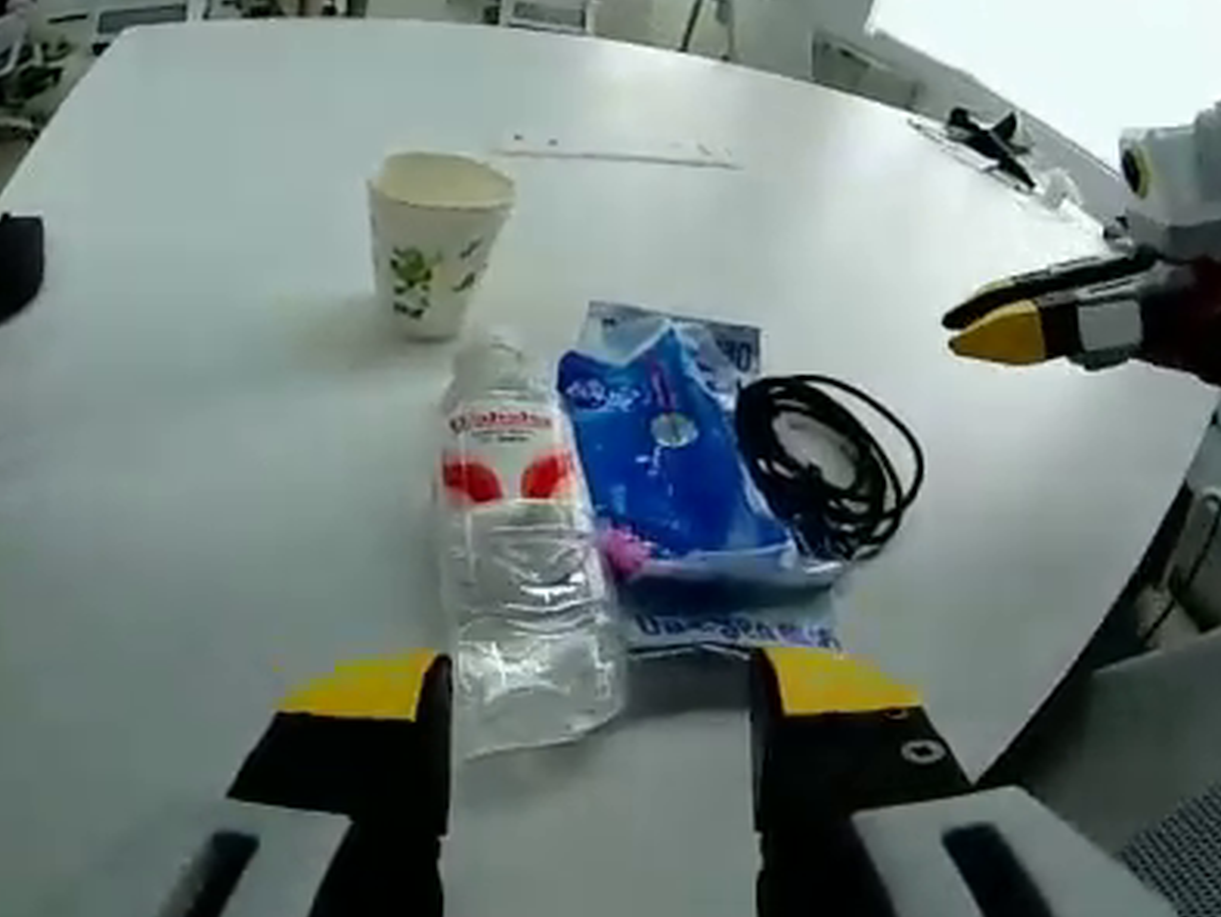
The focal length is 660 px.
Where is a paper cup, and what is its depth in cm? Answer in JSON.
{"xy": [435, 236], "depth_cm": 29.2}
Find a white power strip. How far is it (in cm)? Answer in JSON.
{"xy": [615, 153], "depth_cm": 62.9}
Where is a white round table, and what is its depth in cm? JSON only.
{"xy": [181, 438], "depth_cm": 24.1}
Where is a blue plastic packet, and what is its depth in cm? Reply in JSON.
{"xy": [677, 453], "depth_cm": 28.0}
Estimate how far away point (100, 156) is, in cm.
40.3
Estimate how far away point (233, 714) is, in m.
0.166
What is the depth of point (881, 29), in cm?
260.9
